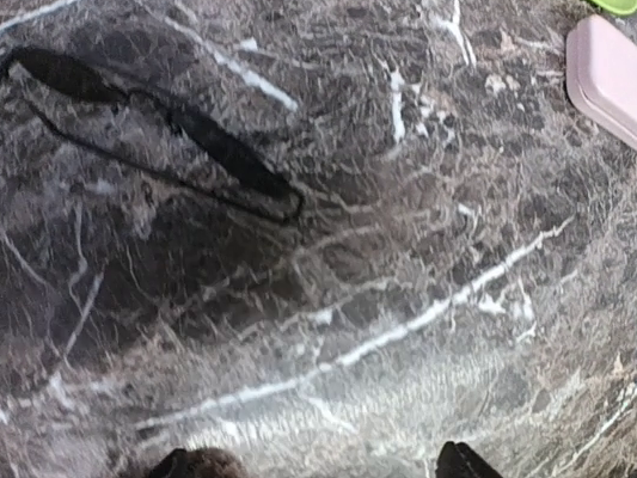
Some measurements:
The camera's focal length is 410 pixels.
[INFO] depth of the point at (516, 10): 23 cm
[INFO] depth of the point at (361, 159): 20 cm
[INFO] depth of the point at (433, 75): 21 cm
